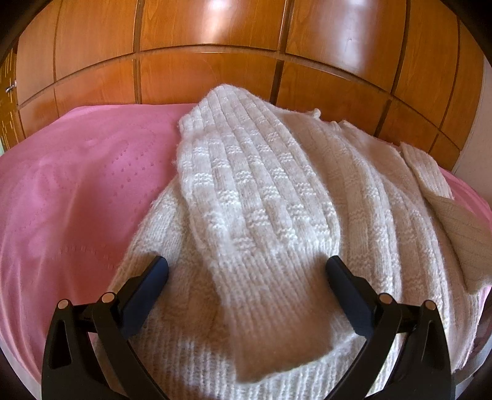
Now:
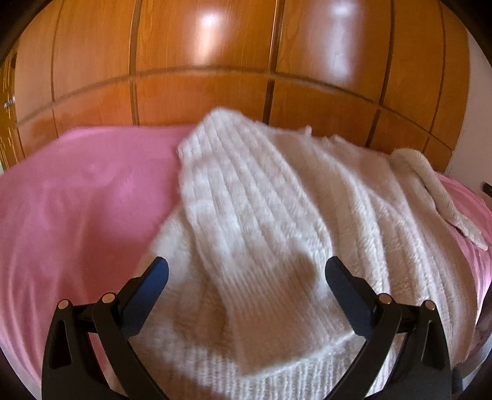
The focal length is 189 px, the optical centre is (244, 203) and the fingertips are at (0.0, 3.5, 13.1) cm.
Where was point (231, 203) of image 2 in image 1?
[232, 177]
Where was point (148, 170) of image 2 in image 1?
[145, 143]
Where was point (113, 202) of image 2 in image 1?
[107, 175]
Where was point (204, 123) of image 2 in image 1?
[207, 97]
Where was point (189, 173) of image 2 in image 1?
[188, 145]
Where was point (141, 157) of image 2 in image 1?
[139, 131]
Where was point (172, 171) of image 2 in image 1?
[171, 144]
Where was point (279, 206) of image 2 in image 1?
[286, 183]
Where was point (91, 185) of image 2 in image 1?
[86, 159]
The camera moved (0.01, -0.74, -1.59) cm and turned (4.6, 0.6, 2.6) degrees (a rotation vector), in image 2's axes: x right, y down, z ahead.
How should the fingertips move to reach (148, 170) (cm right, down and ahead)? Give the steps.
Match in image 1: (145, 143)
Lens distortion: too large to triangulate
Depth by eye ≈ 21.0 cm
Right of the camera ≈ -12.0 cm
Down from the camera ≈ -4.2 cm
Offset = (right, down, depth) − fingertips = (-12.0, -4.2, 21.0) − (0.0, 3.5, 13.1) = (-12.0, -7.7, 7.9) cm
Would closing now pinch that exact spot? no
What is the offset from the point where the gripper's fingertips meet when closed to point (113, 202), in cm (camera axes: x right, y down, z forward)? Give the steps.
Match in image 1: (107, 175)
Lens distortion: too large to triangulate
Depth by eye ≈ 15.8 cm
Right of the camera ≈ -13.2 cm
Down from the camera ≈ -0.2 cm
Offset = (right, down, depth) − fingertips = (-13.2, -0.2, 15.8) − (0.0, 3.5, 13.1) = (-13.2, -3.7, 2.7) cm
Would closing now pinch that exact spot? no
